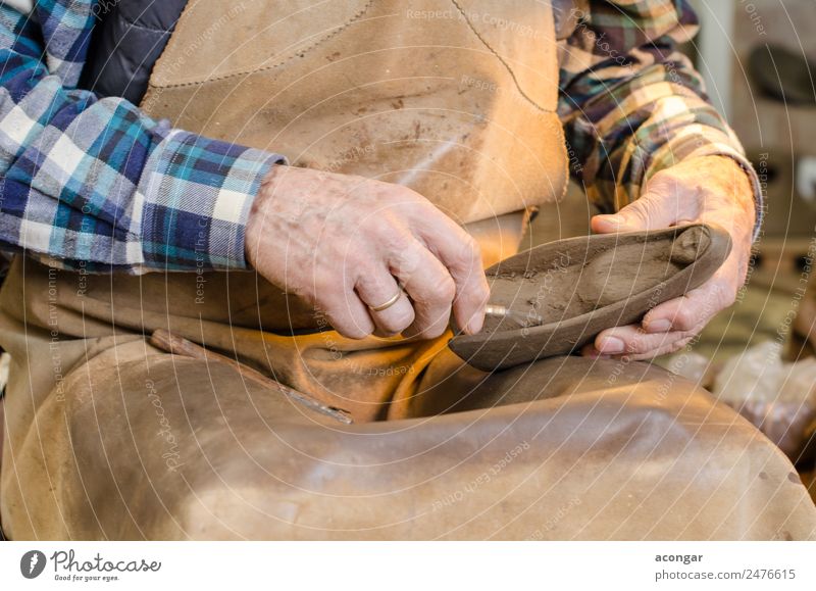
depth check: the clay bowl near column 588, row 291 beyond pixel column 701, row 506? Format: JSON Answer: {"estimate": true}
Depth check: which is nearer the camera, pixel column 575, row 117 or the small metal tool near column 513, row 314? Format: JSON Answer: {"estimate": "small metal tool near column 513, row 314"}
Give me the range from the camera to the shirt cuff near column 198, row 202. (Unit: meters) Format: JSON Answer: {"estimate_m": 0.929}
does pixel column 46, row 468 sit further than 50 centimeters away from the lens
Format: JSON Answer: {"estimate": true}
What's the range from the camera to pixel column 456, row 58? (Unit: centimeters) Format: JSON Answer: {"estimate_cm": 106.2}
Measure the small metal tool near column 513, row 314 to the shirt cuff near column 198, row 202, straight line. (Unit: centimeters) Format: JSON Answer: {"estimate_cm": 25.5}
